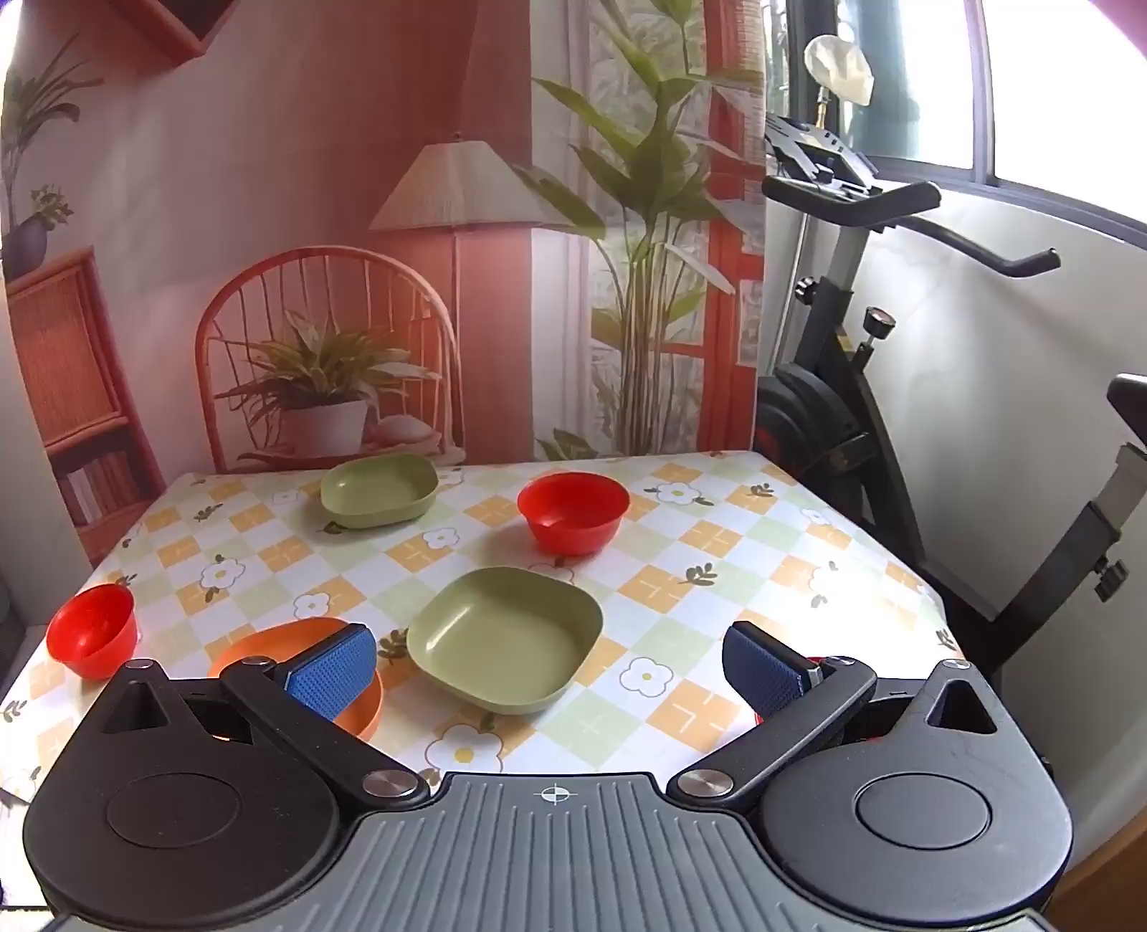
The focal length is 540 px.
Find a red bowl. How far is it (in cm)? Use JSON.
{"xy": [574, 513], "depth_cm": 61.4}
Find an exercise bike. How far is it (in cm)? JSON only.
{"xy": [861, 402], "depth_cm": 77.1}
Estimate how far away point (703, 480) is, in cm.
69.7
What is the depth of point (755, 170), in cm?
70.2
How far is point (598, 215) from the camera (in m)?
0.709
